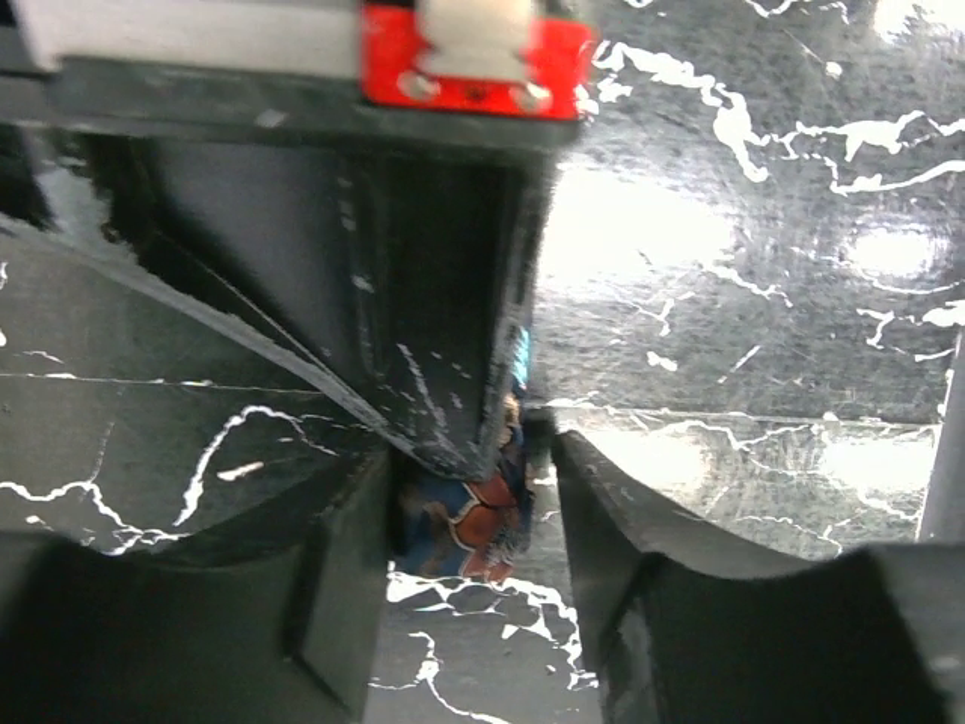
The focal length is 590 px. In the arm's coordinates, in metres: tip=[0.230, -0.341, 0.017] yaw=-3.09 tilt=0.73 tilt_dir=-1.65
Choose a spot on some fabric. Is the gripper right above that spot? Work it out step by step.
Fabric: at (463, 527)
Going straight down, the gripper lands at: (477, 443)
Offset right in the picture ≈ -0.005 m
Offset up in the picture ≈ -0.015 m
Picture right, in the arm's axes = (cos(yaw), sin(yaw)) = (cos(-3.09), sin(-3.09)) = (-0.999, -0.052)
Picture up, in the arm's axes = (-sin(yaw), cos(yaw)) = (0.052, -0.999)
Move = offset right * picture right + offset up * picture up = -0.005 * (-0.999, -0.052) + (-0.015) * (0.052, -0.999) = (0.004, 0.015) m
New position = tip + move = (0.230, -0.341) + (0.004, 0.015) = (0.234, -0.326) m
Length of the move = sqrt(0.004^2 + 0.015^2) = 0.016 m
Lined up (within 0.02 m)? 0.016 < 0.02, so yes
